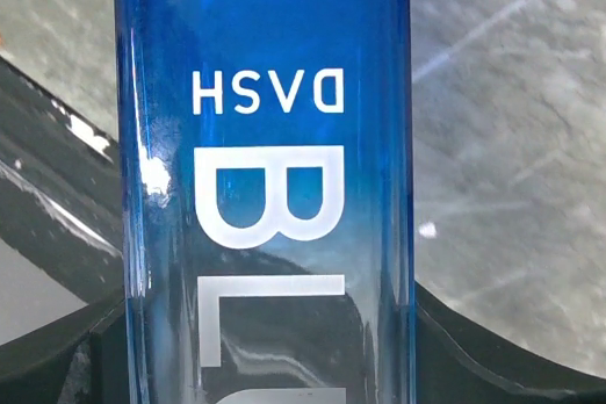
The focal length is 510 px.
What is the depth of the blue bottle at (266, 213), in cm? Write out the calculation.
Actual size ~ 5.8 cm
Opposite edges: (125, 215), (410, 211)
Size in the image = sqrt((410 - 125)**2 + (215 - 211)**2) = 285 px
Distance from the camera = focal length * actual size / size in the image = 510 * 5.8 / 285 = 10.4 cm
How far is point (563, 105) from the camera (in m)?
0.255
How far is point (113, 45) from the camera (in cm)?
30.9
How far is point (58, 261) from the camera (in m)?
0.363
